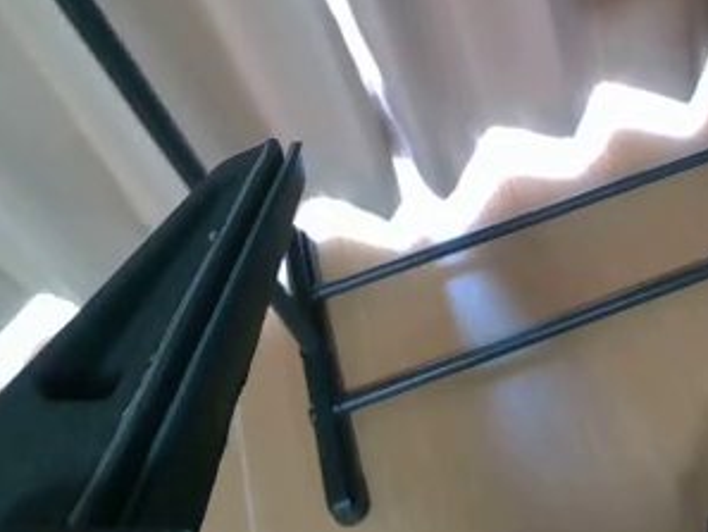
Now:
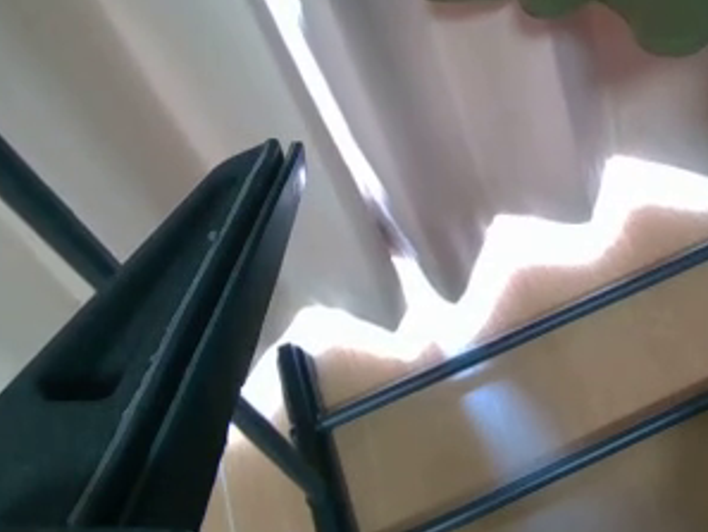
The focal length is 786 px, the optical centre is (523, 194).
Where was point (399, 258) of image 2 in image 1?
[397, 157]
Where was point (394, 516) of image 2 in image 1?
[376, 374]
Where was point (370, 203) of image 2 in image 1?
[373, 99]
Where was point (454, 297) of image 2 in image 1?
[444, 193]
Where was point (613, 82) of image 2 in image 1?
[601, 7]
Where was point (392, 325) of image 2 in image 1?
[387, 215]
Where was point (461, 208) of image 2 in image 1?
[456, 113]
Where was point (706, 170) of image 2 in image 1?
[685, 97]
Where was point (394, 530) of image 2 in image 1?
[375, 382]
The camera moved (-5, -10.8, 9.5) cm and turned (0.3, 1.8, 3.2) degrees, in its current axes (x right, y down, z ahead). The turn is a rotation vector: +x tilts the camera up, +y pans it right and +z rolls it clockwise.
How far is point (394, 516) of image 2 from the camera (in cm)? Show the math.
Match in image 1: (376, 374)
Lens distortion: small
With the camera's turn undone = (376, 374) rotated by (-0.3, -1.8, -3.2) degrees = (361, 388)
Shift in y = 388 − 516 = -128 px
Pixels from centre = 388 − 194 = 194 px
Depth = (focal length × move down − pixels from centre × move ahead) / shift = (786 × (-10.8) − 194 × 9.5) / (-128) = (-8488.8 − 1843) / (-128) = -10331.8 / (-128) = 80.7 cm
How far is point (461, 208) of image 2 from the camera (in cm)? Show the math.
Match in image 1: (456, 113)
Lens distortion: small
With the camera's turn undone = (456, 113) rotated by (-0.3, -1.8, -3.2) degrees = (427, 121)
Shift in y = 121 − 208 = -87 px
Pixels from centre = 121 − 194 = -73 px
Depth = (focal length × move down − pixels from centre × move ahead) / shift = (786 × (-10.8) − (-73) × 9.5) / (-87) = (-8488.8 − (-693.5)) / (-87) = -7795.3 / (-87) = 89.6 cm
